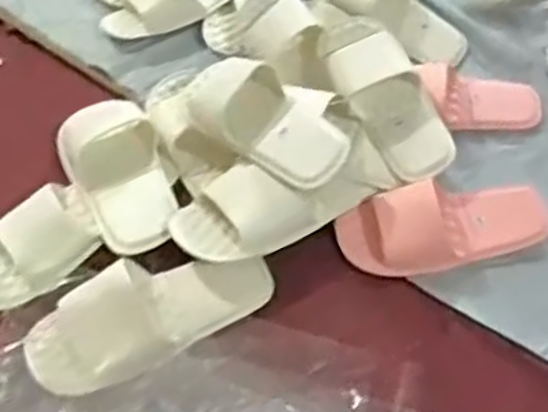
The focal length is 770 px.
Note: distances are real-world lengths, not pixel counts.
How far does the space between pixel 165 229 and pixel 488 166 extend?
14.38 inches

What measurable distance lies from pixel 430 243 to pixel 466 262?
4.2 centimetres

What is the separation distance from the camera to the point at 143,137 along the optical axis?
35.04 inches

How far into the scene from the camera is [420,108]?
86.2 centimetres

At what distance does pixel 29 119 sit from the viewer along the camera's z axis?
96.6 cm

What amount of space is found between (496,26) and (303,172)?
374 mm

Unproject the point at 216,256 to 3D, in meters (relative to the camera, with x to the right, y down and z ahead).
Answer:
(-0.054, 0.048, 0.794)

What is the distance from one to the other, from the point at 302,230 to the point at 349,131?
0.435 feet

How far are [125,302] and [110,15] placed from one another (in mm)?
427

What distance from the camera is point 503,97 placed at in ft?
2.964

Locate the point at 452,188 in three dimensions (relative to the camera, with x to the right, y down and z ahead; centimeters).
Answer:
(20.2, -2.0, 85.7)

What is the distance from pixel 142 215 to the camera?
85.4cm

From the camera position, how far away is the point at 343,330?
31.32 inches

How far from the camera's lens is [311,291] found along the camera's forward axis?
81.4 centimetres

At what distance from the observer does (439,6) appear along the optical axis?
38.65 inches

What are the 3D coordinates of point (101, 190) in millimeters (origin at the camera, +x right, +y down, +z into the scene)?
(-184, -20, 875)

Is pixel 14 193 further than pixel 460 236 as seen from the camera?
Yes

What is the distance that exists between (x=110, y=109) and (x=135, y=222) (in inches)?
5.79

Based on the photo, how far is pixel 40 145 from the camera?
3.086ft
